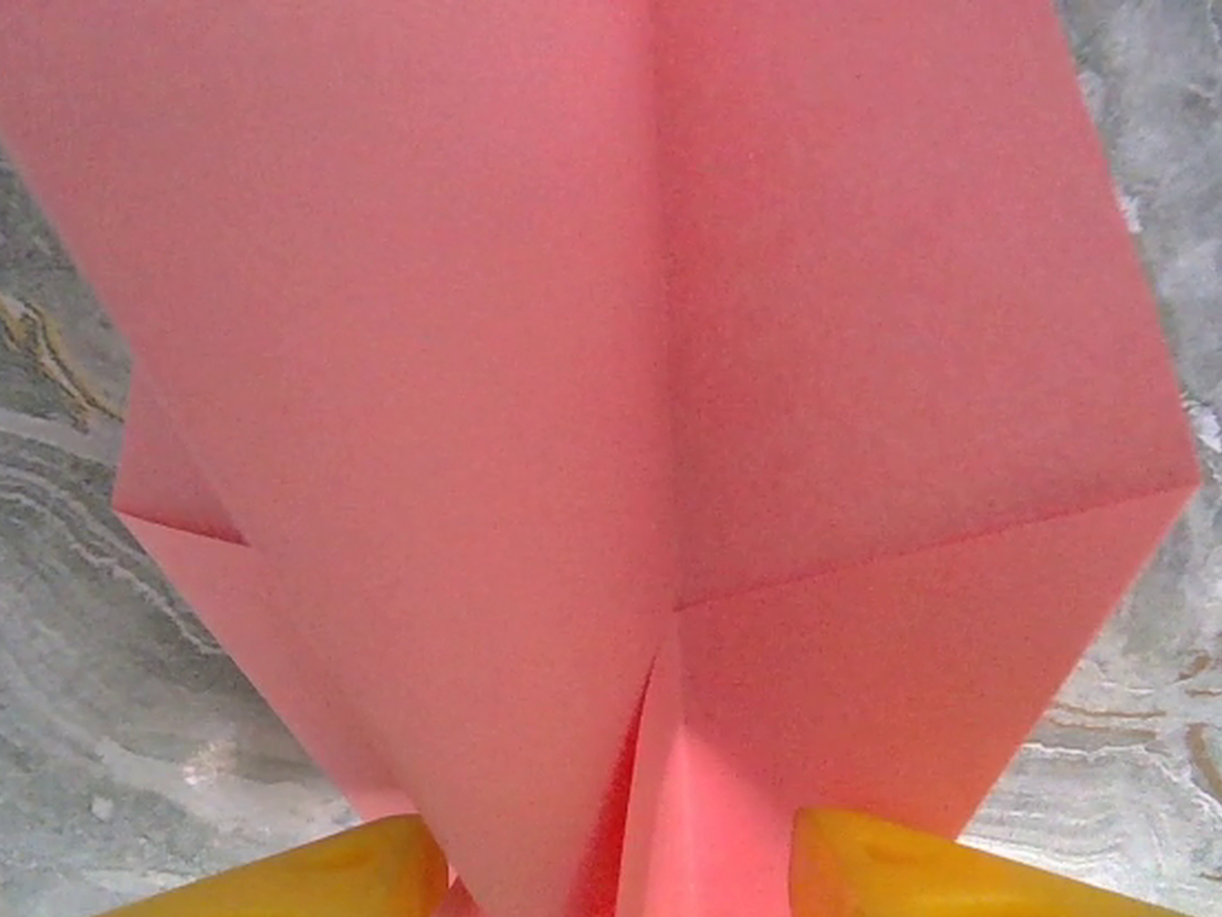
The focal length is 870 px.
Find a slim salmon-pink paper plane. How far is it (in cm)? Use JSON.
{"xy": [661, 443], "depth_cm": 9.2}
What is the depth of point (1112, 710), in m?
0.13
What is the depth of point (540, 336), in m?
0.08
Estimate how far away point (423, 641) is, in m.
0.08
